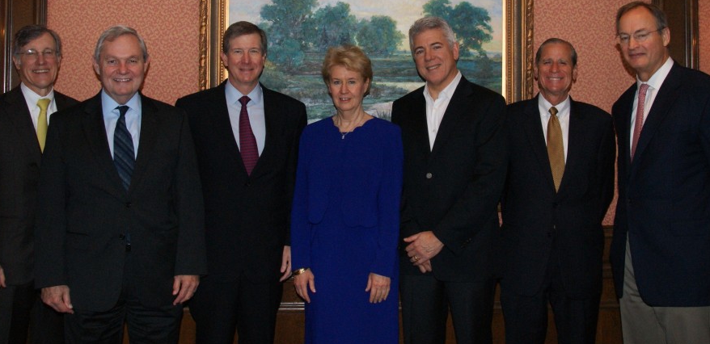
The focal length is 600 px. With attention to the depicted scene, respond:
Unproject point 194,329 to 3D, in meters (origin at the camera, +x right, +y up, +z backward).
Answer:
(-0.98, -0.97, -3.68)

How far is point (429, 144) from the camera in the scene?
2867mm

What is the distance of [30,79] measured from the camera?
9.55 feet

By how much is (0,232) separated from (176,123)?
0.97 metres

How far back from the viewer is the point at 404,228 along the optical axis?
2832 mm

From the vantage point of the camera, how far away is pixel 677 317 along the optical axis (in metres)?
2.63

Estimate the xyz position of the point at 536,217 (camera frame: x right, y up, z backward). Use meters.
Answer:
(0.87, -0.22, -2.90)

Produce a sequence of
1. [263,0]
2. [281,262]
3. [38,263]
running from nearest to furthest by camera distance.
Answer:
[38,263] → [281,262] → [263,0]

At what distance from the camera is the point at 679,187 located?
2.59 meters

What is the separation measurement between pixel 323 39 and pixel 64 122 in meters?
1.67

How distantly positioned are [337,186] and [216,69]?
1476 mm

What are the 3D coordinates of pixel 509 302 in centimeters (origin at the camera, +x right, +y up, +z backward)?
(76, -64, -296)

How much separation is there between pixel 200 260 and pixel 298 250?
1.39ft

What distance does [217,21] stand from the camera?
366 cm

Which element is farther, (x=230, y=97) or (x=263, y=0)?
(x=263, y=0)

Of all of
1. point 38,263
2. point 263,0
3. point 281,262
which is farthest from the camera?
point 263,0

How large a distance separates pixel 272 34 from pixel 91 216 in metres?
1.70

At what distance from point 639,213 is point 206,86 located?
8.17 ft

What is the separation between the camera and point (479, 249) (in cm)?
278

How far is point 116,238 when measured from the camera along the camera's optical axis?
245 cm

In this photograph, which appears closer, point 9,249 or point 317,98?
point 9,249

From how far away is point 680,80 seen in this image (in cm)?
265
